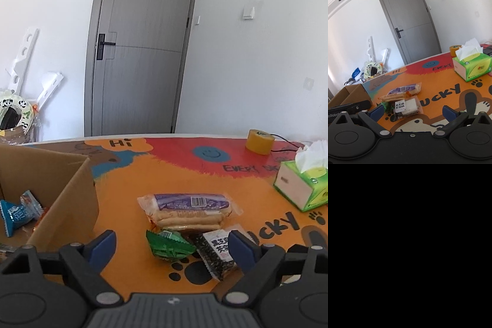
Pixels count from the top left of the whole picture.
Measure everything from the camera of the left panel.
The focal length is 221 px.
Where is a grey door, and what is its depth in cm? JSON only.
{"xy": [139, 57], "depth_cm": 165.0}
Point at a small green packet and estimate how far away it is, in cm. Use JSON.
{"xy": [169, 245], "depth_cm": 21.8}
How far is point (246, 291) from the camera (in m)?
0.06
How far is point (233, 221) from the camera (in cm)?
32.2
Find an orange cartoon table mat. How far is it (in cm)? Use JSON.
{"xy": [127, 196], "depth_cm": 33.8}
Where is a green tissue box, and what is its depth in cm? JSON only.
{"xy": [308, 186], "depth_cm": 34.0}
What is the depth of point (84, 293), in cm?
6.1
